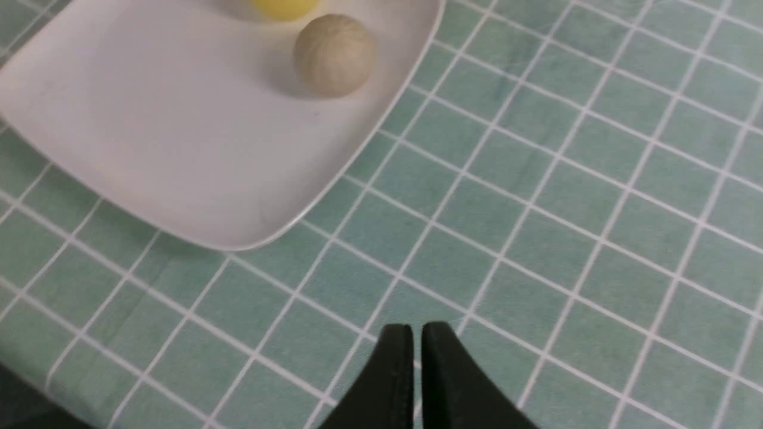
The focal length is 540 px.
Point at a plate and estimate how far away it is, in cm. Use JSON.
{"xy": [178, 149], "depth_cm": 35.7}
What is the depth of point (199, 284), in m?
0.332
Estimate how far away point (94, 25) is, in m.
0.384
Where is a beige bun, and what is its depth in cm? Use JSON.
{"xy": [334, 55], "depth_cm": 33.8}
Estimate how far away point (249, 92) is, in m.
0.370
